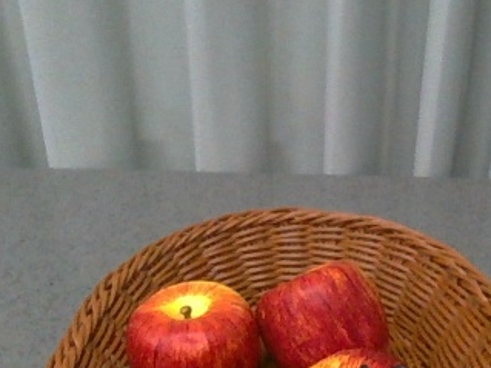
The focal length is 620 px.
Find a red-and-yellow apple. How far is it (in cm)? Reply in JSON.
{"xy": [322, 313], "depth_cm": 32.4}
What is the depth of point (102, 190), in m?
0.627
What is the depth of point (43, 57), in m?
0.612
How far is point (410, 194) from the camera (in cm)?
63.5
